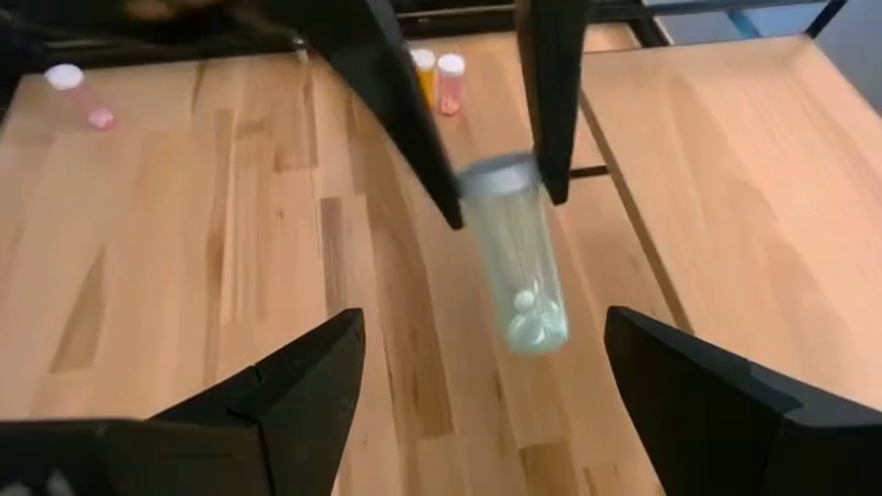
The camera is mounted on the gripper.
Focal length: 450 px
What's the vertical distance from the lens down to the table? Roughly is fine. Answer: 36cm
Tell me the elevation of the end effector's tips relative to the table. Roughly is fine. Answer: 25cm
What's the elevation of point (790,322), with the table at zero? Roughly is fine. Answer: 15cm
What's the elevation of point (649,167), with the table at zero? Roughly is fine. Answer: 15cm
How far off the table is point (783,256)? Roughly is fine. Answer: 15cm
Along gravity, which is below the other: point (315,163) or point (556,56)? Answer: point (315,163)
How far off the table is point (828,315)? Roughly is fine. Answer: 15cm
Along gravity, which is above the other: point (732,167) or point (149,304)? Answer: point (732,167)
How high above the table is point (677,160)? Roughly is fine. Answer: 15cm
